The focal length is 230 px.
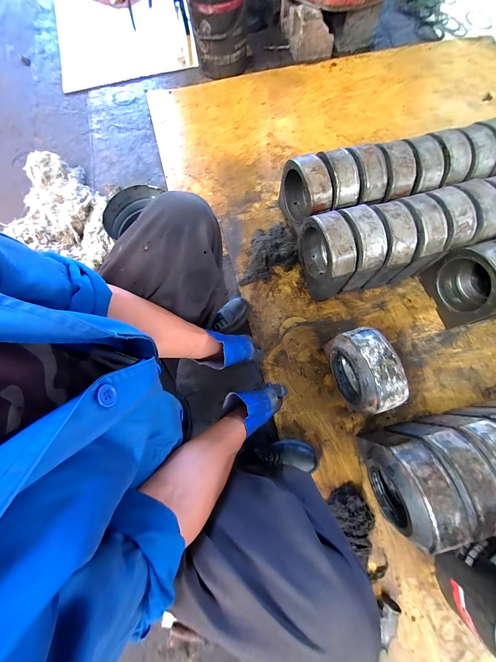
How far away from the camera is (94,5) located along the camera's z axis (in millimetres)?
1523

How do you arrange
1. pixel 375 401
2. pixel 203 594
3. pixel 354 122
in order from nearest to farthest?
pixel 203 594
pixel 375 401
pixel 354 122

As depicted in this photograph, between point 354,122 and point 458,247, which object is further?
point 354,122

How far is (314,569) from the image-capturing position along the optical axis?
0.26 m

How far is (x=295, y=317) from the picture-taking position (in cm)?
85.6

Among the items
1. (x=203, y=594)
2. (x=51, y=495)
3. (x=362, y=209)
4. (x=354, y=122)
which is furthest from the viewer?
(x=354, y=122)

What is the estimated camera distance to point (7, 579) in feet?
0.37

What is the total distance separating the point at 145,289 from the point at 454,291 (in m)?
1.01

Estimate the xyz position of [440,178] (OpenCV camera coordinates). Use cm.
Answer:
(64.5, -50.8, 77.7)

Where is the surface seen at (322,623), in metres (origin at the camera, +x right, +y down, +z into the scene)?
(0.073, 0.285, 0.226)

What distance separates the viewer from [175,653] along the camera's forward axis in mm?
627

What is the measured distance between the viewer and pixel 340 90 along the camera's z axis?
120.2 centimetres

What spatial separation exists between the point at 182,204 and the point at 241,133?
1090 millimetres

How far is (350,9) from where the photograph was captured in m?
1.11

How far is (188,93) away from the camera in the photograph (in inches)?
47.18

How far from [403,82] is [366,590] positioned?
196.0cm

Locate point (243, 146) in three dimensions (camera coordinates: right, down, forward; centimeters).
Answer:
(-2.0, -88.4, 111.6)

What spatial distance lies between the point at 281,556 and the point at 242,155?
137.1 centimetres

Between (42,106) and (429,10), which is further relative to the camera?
(429,10)

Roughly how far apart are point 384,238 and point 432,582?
3.244ft

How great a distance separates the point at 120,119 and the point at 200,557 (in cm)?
173.0

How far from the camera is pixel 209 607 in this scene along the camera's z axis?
0.26 m

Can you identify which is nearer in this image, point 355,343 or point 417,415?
point 355,343
